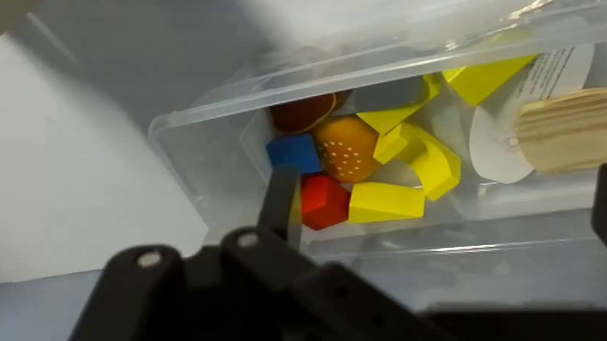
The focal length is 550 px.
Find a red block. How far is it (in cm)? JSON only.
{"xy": [324, 202], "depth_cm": 40.8}
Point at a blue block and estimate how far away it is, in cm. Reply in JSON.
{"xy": [294, 153], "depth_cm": 40.5}
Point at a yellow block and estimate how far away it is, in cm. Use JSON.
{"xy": [386, 202], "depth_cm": 41.9}
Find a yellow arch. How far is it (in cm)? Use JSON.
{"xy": [434, 165], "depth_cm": 40.5}
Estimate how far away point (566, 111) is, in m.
0.36
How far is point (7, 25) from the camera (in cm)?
35.2
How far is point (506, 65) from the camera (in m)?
0.35
